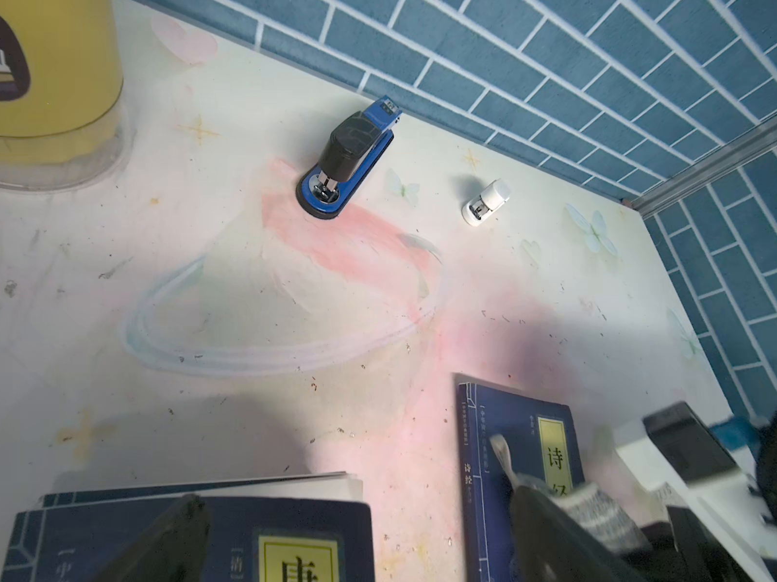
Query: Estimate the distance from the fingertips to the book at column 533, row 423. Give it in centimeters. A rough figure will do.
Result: 24 centimeters
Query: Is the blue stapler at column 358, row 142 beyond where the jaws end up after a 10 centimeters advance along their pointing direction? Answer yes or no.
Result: yes
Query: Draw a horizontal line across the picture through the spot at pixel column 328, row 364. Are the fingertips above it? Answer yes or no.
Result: no
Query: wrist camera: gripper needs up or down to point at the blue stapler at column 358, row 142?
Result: up
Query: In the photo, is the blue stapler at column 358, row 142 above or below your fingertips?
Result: above
